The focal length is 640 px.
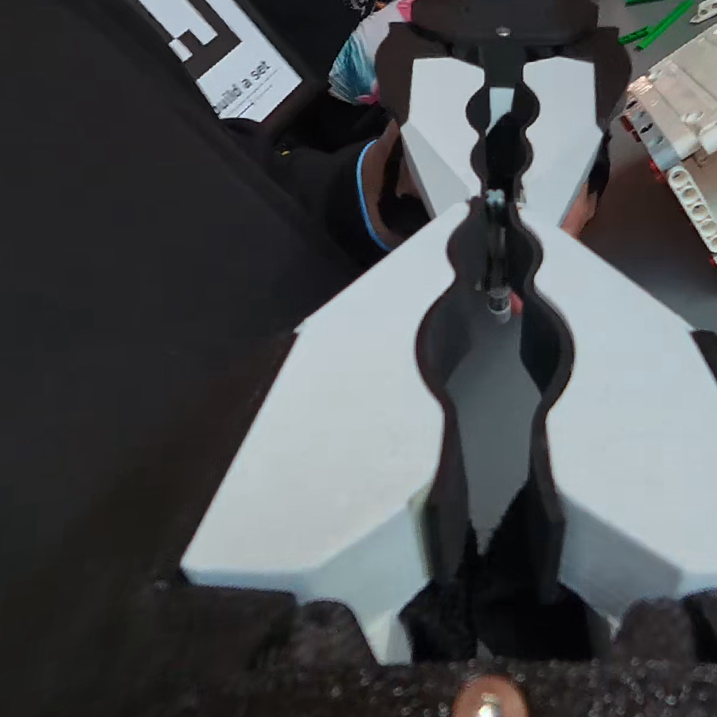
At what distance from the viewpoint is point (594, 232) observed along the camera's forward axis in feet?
1.008

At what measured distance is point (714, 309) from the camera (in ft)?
0.734

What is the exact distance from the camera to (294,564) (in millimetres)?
71

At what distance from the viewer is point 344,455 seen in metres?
0.080

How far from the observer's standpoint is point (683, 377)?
3.15 inches

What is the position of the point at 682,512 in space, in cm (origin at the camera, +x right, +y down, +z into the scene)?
(3.5, 1.6, 6.6)

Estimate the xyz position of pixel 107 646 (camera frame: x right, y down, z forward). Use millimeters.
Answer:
(-21, 25, 68)

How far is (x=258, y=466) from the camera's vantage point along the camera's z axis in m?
0.081

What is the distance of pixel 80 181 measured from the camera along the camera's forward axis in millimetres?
284

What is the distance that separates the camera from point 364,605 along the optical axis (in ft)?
0.241

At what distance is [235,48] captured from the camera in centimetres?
65.2
